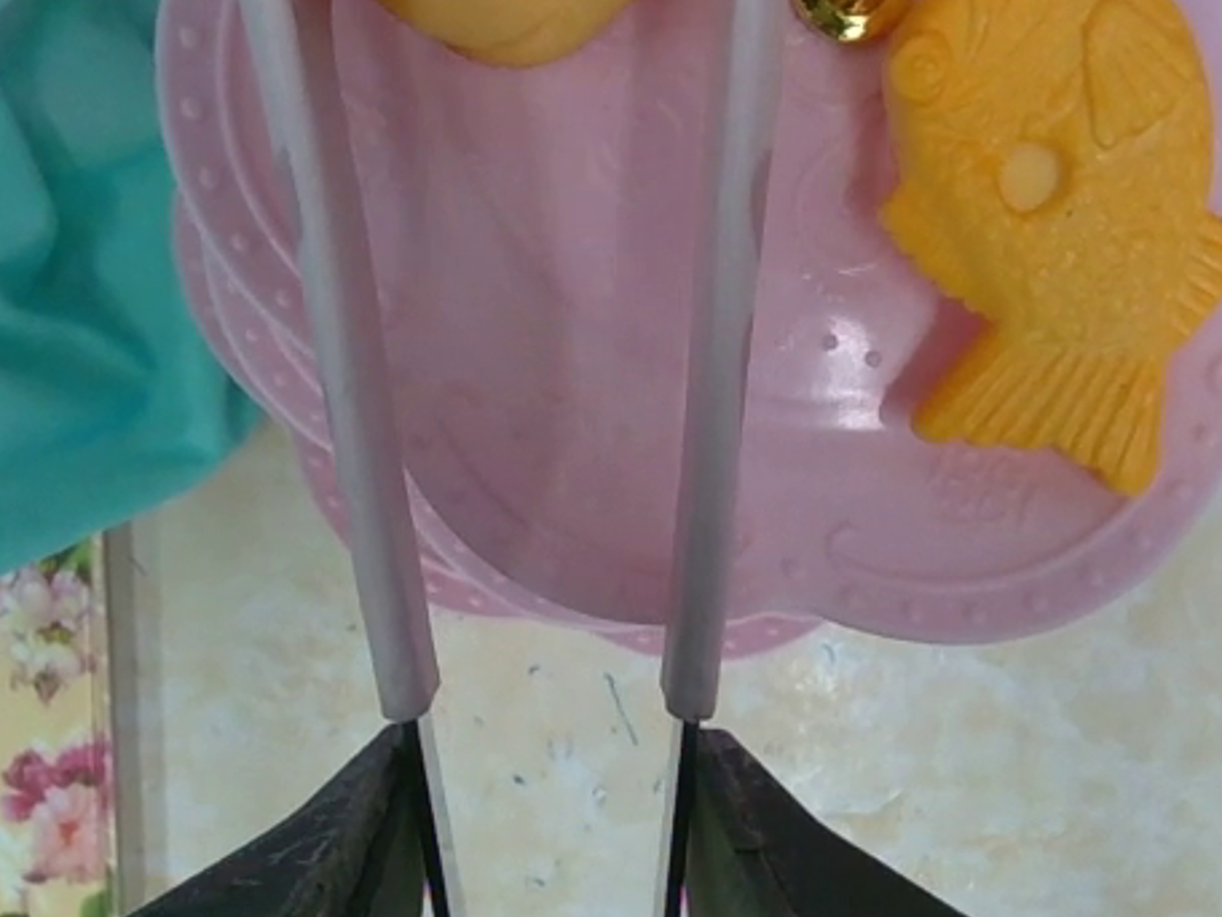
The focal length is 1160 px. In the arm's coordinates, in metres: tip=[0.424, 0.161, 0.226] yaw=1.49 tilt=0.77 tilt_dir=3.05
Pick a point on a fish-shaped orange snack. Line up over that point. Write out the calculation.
Fish-shaped orange snack: at (1046, 79)
Spot straight below the gripper: (565, 587)
Gap right in the image ≈ 0.051 m
Gap up in the image ≈ 0.075 m
Image right, in the arm's axes = (cos(yaw), sin(yaw)) = (cos(1.49), sin(1.49)) = (0.081, 0.997)
Image up, in the arm's axes = (-sin(yaw), cos(yaw)) = (-0.997, 0.081)
Move = gap right × image right + gap up × image up = 0.051 × (0.081, 0.997) + 0.075 × (-0.997, 0.081) = (-0.071, 0.057) m
Target = tip + move = (0.424, 0.161) + (-0.071, 0.057) = (0.353, 0.218) m
Length of the move = √((-0.071)² + 0.057²) = 0.091 m
Already lined up (within 0.02 m)? 0.091 ≥ 0.02, so no
